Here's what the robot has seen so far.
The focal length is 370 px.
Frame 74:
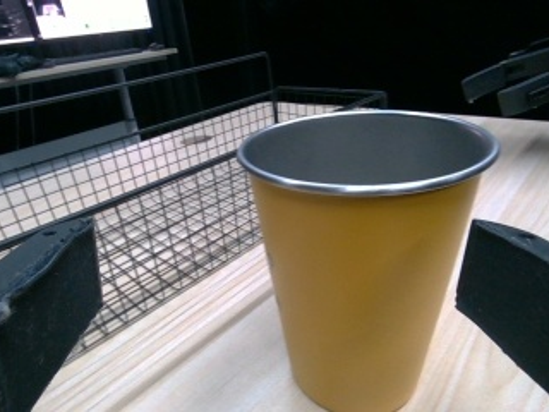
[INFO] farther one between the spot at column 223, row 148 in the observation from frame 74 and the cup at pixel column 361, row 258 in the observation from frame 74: the spot at column 223, row 148 in the observation from frame 74
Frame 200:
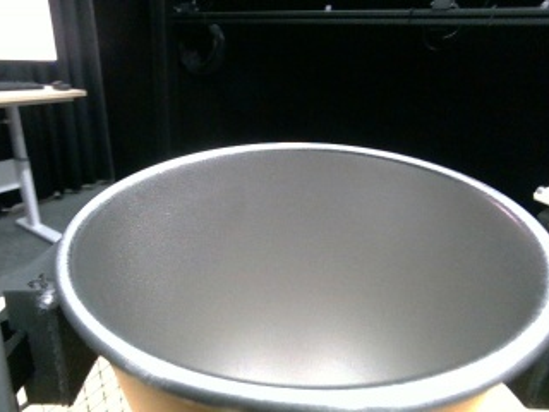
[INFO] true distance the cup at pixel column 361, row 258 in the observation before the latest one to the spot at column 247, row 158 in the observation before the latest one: 54 mm
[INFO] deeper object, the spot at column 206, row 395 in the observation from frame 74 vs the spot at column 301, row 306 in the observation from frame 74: the spot at column 206, row 395 in the observation from frame 74
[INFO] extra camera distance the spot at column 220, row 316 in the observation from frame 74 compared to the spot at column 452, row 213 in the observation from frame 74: 113 mm
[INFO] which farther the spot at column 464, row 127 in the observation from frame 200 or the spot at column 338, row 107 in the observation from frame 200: the spot at column 338, row 107 in the observation from frame 200
